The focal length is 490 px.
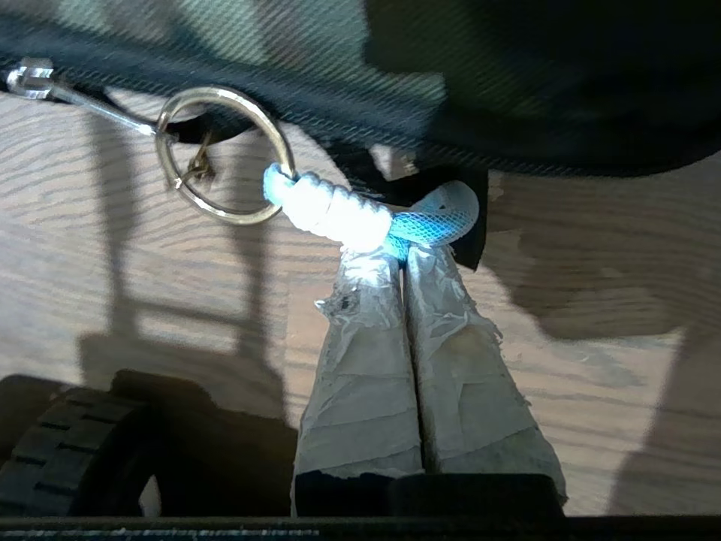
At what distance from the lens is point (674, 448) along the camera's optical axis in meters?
0.330

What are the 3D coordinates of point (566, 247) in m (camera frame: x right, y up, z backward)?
(0.115, 0.013, -0.272)

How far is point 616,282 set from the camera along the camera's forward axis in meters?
0.278

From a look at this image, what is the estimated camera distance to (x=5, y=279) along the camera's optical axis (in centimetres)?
35.9

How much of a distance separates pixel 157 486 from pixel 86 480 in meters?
0.069

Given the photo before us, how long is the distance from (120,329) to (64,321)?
0.048 metres

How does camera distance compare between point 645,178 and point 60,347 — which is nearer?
point 645,178

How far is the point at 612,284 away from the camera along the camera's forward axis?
280 mm

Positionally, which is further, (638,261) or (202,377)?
(202,377)

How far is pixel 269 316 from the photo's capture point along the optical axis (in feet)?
1.095

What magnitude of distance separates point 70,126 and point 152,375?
0.636ft

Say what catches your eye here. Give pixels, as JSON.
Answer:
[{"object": "pale blue cord", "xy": [339, 210]}, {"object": "metal ring", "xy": [221, 155]}]

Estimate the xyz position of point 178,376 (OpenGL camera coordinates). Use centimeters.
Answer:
(-14.3, -8.3, -37.9)

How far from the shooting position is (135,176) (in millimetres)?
297

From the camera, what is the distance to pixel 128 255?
32.8 cm

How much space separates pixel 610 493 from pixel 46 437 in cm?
39.6

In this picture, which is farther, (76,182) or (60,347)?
(60,347)

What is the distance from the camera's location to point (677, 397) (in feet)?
1.012
